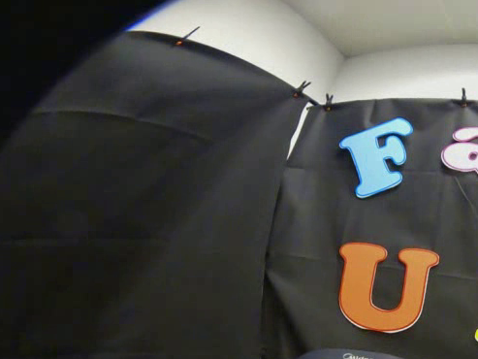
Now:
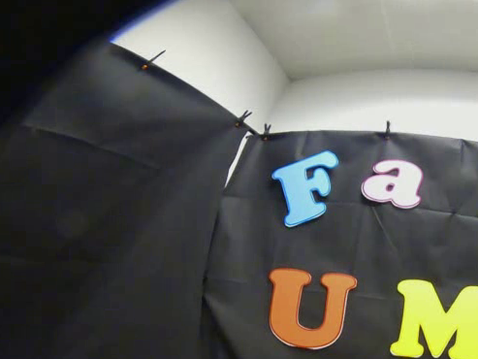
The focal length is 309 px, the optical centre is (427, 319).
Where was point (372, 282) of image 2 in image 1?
[457, 259]
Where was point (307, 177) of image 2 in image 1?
[379, 145]
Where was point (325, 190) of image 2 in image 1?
[400, 159]
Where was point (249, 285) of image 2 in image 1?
[317, 261]
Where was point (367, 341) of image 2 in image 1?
[450, 325]
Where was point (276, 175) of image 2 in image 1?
[344, 143]
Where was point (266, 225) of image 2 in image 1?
[334, 197]
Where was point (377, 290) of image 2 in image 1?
[462, 268]
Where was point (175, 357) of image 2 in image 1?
[230, 340]
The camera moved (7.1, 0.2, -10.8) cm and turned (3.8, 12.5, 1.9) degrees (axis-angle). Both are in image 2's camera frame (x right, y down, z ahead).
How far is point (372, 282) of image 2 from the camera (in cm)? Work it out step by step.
Match in image 1: (457, 259)
Lens distortion: too large to triangulate
Depth ≈ 101.4 cm
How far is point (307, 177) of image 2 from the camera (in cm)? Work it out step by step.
Match in image 1: (379, 145)
Lens distortion: too large to triangulate
Depth ≈ 99.5 cm
